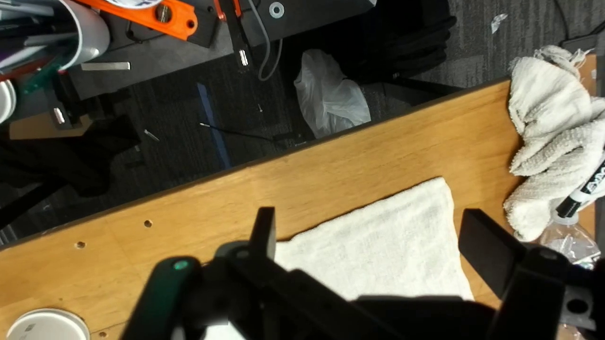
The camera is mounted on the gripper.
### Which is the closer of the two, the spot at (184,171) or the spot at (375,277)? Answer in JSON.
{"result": "spot at (375,277)"}

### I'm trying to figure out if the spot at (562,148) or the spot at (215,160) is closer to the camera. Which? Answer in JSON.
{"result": "spot at (562,148)"}

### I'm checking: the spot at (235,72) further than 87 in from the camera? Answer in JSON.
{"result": false}

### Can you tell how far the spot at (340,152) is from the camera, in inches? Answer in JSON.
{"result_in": 16}

